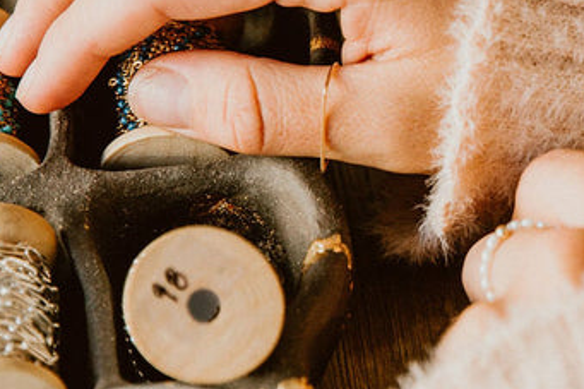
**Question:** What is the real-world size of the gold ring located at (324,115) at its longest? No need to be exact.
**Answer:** 2 centimetres

